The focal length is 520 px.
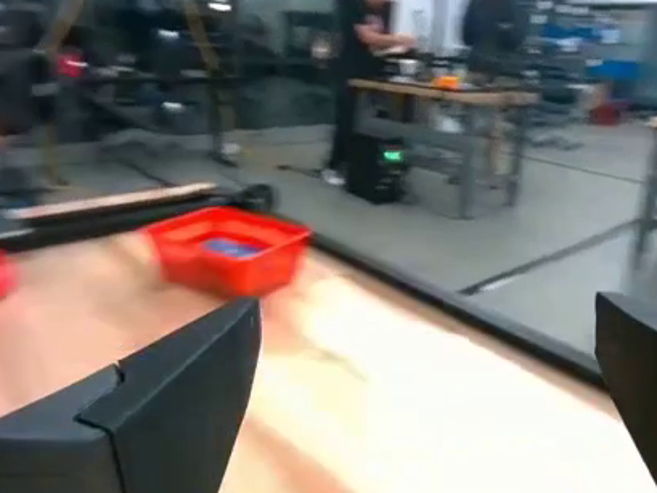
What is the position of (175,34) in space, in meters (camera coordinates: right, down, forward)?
(-1.253, -1.764, 4.470)

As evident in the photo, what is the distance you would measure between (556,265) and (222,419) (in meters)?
2.953

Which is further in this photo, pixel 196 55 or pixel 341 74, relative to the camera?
pixel 196 55

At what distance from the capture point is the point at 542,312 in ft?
7.423

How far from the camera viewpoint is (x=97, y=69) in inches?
166.17

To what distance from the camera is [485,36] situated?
11.045ft

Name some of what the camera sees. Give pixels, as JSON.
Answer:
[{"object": "red tray", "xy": [225, 249]}]

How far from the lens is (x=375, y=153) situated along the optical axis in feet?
12.167

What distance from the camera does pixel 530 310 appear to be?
2.280 meters

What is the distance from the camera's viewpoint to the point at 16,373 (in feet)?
1.446

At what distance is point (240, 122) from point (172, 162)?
2.732 feet

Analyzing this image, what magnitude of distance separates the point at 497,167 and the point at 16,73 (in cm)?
374.5

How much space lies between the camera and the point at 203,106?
4.764 metres

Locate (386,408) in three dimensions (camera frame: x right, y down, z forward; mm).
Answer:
(44, 122, 394)

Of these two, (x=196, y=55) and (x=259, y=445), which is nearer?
(x=259, y=445)

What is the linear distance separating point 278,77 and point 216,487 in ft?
17.347

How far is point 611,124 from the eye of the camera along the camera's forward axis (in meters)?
4.911

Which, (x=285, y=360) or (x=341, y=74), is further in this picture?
(x=341, y=74)
